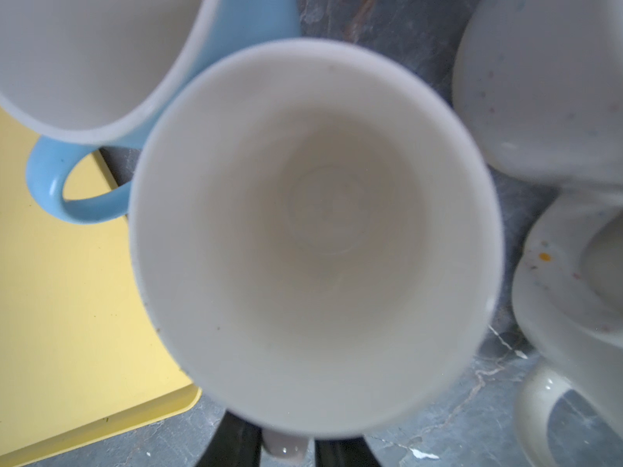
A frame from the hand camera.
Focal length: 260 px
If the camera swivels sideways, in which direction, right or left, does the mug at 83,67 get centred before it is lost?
Left
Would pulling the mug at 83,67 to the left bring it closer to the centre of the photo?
No
